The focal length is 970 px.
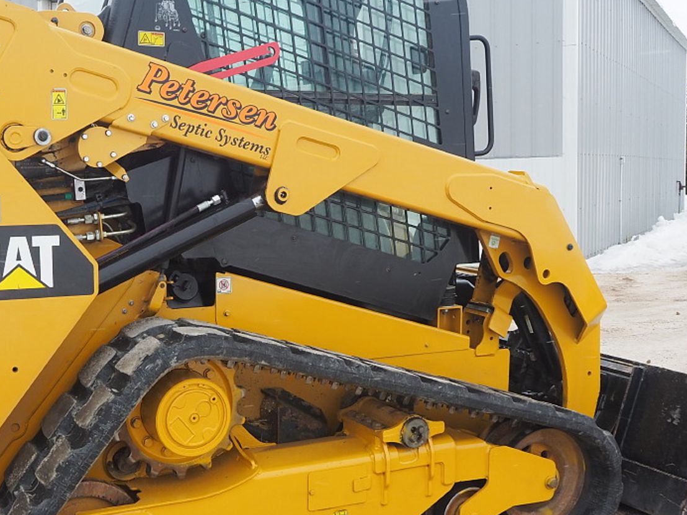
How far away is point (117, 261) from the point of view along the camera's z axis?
11.2 feet

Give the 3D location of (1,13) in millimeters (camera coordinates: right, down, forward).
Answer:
(-1144, -819, 3170)

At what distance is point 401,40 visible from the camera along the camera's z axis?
14.1 ft

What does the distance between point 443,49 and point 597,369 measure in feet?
5.26

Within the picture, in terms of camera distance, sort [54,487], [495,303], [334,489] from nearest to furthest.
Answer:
[54,487]
[334,489]
[495,303]

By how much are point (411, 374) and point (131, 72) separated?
5.00ft

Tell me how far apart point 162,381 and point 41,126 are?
96cm

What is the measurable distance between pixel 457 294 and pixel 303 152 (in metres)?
1.37

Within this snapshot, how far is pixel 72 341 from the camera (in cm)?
350

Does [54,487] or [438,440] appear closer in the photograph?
[54,487]

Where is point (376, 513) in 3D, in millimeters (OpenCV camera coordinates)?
(125, 991, 3754)

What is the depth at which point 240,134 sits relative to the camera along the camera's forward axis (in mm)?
3524

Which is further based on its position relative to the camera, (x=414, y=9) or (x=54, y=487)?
(x=414, y=9)

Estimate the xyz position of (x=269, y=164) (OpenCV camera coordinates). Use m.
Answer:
(-0.27, -0.34, 3.59)

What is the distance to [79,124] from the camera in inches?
128

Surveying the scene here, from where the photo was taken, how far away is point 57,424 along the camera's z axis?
3.28 m

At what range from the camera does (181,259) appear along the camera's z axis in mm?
3750

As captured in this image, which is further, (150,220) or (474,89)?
(474,89)

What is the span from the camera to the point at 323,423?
13.1ft

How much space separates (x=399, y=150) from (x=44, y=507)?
1881mm

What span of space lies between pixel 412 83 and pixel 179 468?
6.47 ft

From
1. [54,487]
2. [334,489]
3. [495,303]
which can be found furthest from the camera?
[495,303]

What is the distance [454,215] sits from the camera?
3971mm
